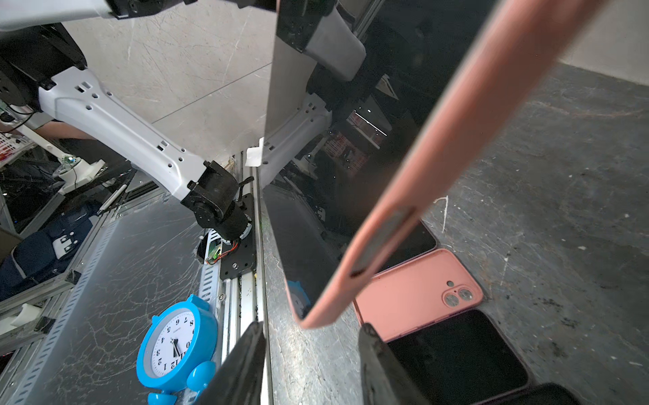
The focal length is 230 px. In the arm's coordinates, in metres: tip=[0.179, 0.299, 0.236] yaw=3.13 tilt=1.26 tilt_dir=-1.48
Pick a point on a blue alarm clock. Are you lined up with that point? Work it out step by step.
Blue alarm clock: pixel (175, 347)
Spot straight below the gripper: (374, 402)
Error right in the picture ≈ -0.269 m
Error up in the picture ≈ 0.060 m
Picture right, in the arm's axes = (cos(yaw), sin(yaw)) = (cos(3.13), sin(3.13)) = (-1.000, 0.012)
Picture up, in the arm's axes = (-sin(yaw), cos(yaw)) = (-0.012, -1.000)
Move = error right × picture right + error up × picture up = -0.269 × (-1.000, 0.012) + 0.060 × (-0.012, -1.000) = (0.268, -0.063) m
Goal = tip + move = (0.179, 0.299) + (0.268, -0.063) = (0.447, 0.236) m
Distance to move = √(0.268² + (-0.063)²) = 0.275 m
Lined up (within 0.02 m)? 0.275 ≥ 0.02, so no
